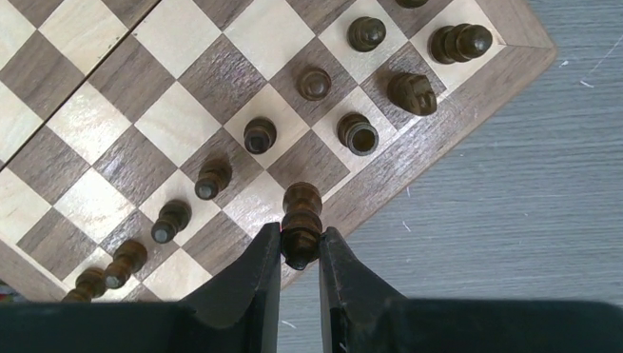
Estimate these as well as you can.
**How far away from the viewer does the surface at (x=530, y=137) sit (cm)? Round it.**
about 23 cm

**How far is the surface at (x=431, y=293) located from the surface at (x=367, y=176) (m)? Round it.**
about 0.10 m

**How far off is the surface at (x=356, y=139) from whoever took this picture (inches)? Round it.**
about 7 in

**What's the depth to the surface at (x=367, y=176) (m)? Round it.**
about 0.21 m

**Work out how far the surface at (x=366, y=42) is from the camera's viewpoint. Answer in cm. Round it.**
about 17 cm

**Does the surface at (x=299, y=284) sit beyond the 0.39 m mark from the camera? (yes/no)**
no

